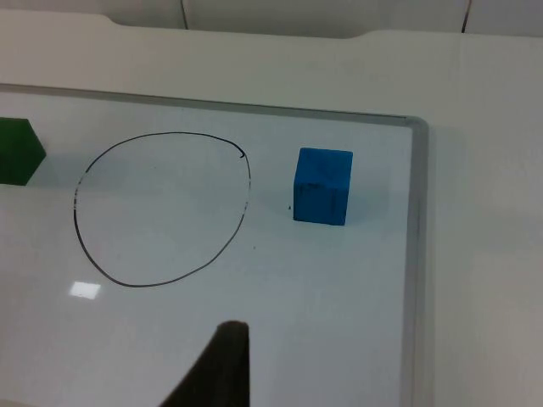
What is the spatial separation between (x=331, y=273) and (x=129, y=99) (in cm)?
34.8

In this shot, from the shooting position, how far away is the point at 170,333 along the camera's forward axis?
41.5 centimetres

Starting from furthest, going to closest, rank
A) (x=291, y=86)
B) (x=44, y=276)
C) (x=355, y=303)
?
(x=291, y=86) → (x=44, y=276) → (x=355, y=303)

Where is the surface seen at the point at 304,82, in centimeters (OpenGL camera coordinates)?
(4.1, 16.8, -63.9)

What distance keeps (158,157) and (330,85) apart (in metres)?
0.23

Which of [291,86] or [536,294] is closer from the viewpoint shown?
[536,294]

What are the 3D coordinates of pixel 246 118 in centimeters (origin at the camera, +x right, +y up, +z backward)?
(-2.8, 11.5, -59.2)

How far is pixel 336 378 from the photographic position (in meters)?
0.38

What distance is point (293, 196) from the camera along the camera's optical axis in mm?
508

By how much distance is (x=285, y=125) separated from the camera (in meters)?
0.58

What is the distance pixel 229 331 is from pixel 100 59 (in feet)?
2.20

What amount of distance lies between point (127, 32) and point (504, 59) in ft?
1.66

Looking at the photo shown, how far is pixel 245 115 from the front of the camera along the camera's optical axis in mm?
595

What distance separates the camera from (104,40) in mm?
733

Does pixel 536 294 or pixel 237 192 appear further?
pixel 237 192

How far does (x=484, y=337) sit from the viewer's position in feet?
1.31

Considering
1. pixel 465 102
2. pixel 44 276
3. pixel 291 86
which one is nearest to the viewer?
pixel 44 276

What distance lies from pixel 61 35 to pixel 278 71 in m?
0.33

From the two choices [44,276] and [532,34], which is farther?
[532,34]

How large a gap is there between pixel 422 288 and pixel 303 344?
0.366 ft

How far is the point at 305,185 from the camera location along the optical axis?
17.45 inches

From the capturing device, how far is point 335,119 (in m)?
0.58

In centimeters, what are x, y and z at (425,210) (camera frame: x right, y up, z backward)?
(14.5, 0.7, -48.5)
